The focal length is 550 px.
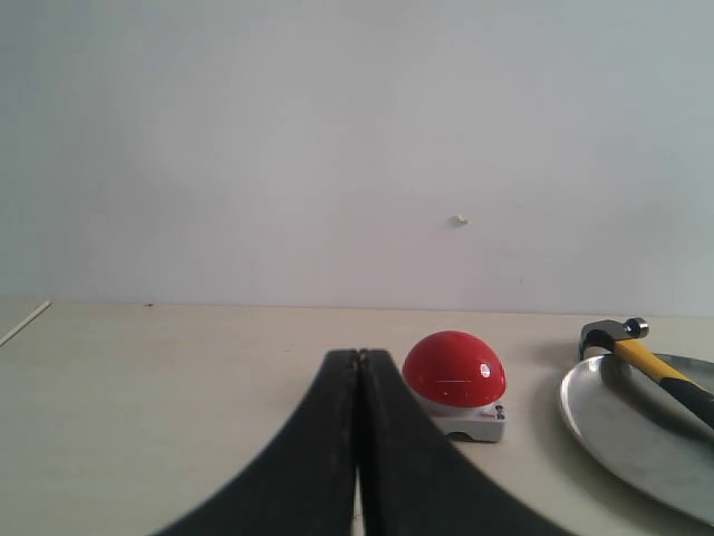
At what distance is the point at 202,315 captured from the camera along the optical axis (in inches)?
26.19

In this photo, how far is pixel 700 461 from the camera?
44.4cm

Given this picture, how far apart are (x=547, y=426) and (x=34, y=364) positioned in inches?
19.45

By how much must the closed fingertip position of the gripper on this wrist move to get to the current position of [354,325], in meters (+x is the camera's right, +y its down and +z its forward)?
(-0.003, 0.066, 0.530)

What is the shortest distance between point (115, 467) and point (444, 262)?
1.311 feet

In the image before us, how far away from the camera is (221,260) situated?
25.71 inches

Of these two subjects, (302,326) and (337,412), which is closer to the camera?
(337,412)

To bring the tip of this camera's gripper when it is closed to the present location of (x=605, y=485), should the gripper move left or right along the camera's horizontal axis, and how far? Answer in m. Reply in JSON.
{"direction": "right", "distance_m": 0.188}

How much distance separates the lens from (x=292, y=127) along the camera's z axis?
1.919 feet

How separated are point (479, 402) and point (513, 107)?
1.011 feet

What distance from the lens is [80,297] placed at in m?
0.675

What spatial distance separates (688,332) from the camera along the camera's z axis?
26.11 inches

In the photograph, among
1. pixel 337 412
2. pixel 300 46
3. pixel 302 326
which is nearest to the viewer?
pixel 337 412

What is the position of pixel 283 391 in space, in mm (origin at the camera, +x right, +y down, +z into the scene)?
(-67, 140, 522)

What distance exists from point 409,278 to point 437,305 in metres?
0.053

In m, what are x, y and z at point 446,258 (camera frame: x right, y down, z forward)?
(0.109, 0.018, 0.654)

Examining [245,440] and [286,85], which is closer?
[245,440]

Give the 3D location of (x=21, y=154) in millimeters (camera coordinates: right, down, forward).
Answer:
(-358, -95, 596)

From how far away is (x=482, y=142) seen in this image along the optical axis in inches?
23.32

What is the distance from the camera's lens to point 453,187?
61.4 cm

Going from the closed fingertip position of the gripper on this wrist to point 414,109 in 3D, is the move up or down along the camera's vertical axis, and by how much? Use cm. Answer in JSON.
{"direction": "up", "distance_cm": 17.2}

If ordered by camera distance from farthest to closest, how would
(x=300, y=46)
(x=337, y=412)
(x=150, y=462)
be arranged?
(x=300, y=46) > (x=150, y=462) > (x=337, y=412)

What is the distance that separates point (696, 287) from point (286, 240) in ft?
1.635

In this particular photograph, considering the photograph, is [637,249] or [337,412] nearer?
[337,412]

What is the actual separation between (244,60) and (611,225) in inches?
17.49

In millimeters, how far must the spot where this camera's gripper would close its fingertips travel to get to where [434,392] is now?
352

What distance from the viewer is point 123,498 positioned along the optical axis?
393 mm
